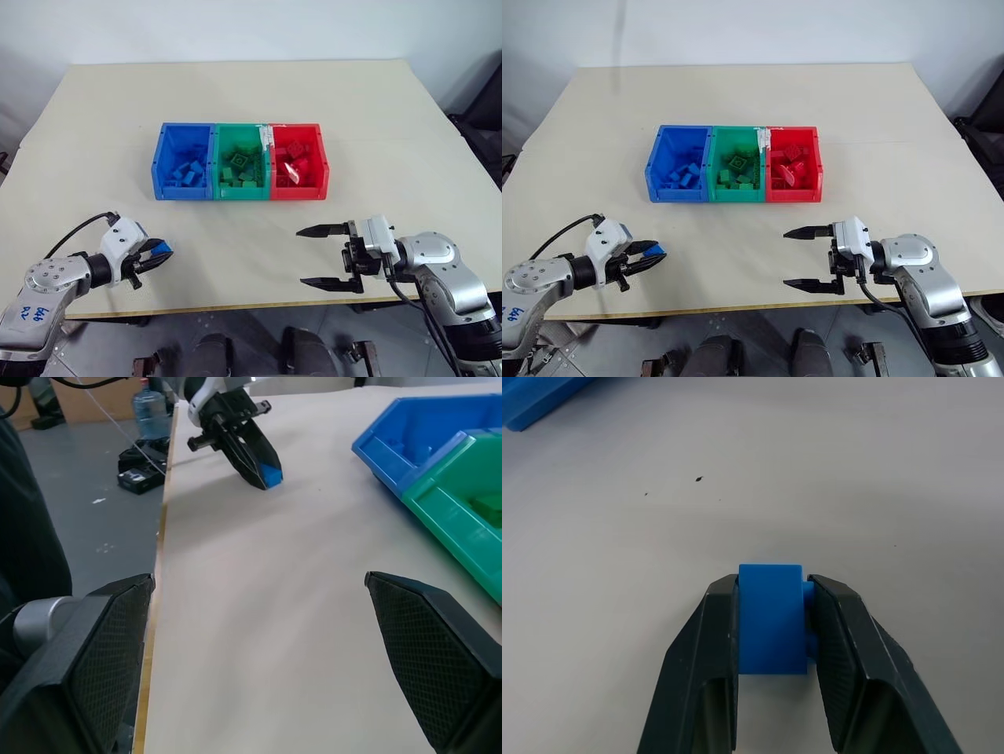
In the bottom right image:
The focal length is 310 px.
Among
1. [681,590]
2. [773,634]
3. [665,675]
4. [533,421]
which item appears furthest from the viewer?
[533,421]

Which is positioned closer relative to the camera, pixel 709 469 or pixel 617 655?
pixel 617 655

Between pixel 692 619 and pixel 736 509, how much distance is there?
59 millimetres

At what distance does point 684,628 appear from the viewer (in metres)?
0.068

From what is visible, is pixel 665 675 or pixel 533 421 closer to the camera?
pixel 665 675

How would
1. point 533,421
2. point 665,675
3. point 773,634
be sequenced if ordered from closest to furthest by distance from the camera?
point 665,675 → point 773,634 → point 533,421

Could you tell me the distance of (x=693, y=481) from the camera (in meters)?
0.124

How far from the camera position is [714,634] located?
0.066 metres

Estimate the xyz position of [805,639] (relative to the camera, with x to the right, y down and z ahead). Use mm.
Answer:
(15, 20, 85)

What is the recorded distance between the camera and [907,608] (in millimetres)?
97

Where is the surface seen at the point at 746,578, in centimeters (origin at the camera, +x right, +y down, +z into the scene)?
(-0.2, 0.4, 8.9)

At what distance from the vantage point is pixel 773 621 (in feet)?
0.279

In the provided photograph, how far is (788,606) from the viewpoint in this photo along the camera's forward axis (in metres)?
0.086

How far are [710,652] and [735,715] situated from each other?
19 millimetres

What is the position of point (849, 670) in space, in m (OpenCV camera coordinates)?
(0.019, 0.020, 0.061)

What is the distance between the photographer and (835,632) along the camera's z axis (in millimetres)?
70

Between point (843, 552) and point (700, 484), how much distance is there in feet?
0.202

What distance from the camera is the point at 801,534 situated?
4.38 inches

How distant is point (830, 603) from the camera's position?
0.248ft

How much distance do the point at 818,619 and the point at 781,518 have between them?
0.044 m

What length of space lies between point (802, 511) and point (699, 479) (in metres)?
0.044

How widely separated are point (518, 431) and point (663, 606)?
117mm
